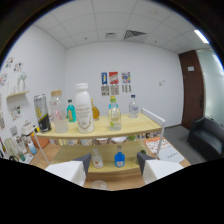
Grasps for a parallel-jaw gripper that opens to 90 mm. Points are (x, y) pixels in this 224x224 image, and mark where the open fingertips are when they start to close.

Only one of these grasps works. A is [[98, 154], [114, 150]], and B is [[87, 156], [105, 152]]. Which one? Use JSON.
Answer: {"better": "B", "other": "finger_hits_object"}

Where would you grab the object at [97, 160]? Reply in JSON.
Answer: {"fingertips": [[89, 157], [104, 152]]}

